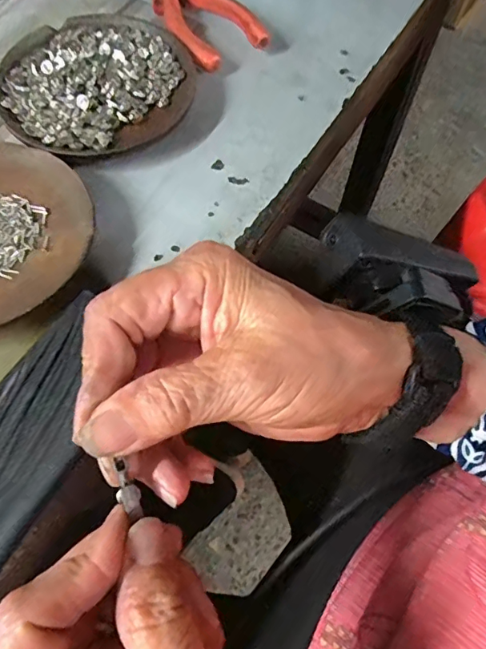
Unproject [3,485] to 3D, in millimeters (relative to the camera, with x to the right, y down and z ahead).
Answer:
(-96, 65, 202)

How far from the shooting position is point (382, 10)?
35.5 cm

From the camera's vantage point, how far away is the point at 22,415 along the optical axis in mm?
214

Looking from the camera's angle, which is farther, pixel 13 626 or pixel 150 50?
pixel 150 50

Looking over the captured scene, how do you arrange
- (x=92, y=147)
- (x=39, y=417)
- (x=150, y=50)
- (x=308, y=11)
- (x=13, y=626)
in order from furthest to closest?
(x=308, y=11) > (x=150, y=50) > (x=92, y=147) > (x=39, y=417) > (x=13, y=626)

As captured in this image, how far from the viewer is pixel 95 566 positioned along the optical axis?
14.9 centimetres

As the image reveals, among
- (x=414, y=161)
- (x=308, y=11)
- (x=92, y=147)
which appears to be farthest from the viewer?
(x=414, y=161)

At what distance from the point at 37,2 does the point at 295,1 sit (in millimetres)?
183

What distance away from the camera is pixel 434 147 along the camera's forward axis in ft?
4.139

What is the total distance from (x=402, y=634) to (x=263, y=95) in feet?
1.002

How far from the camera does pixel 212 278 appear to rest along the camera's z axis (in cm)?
17.1

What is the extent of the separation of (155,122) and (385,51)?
0.167 m

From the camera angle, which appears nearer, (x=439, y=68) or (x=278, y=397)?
(x=278, y=397)

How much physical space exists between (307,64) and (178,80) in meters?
0.089

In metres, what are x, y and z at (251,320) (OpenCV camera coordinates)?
(0.003, -0.001, 0.170)

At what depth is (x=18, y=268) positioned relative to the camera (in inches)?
9.76

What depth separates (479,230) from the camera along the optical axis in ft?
1.528

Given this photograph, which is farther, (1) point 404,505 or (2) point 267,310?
(1) point 404,505

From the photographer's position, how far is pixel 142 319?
0.167 m

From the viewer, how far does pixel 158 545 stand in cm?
16.1

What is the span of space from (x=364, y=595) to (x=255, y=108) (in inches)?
11.45

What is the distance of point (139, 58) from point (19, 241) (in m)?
0.138

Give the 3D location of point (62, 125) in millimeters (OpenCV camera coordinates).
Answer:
(-100, -111, 281)
